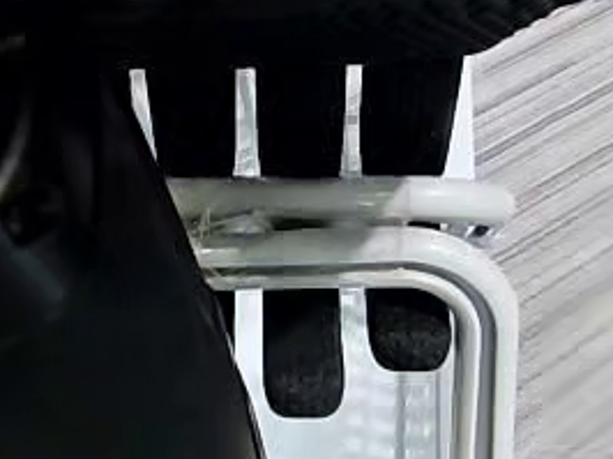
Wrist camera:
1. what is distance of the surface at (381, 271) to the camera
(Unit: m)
The depth of the surface at (381, 271) is 0.109 meters.
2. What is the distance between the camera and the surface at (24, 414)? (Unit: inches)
From the lens, the surface at (24, 414) is about 2.6 inches away.
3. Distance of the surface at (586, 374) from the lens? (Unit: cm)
The surface at (586, 374) appears at a camera distance of 70.9 centimeters.
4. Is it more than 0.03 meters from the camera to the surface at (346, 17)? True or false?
true
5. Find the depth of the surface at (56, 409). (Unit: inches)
From where the picture was taken, the surface at (56, 409) is about 2.6 inches away.
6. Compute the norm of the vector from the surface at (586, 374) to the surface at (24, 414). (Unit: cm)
The real-world distance between the surface at (586, 374) and the surface at (24, 414) is approximately 72.4 centimeters.
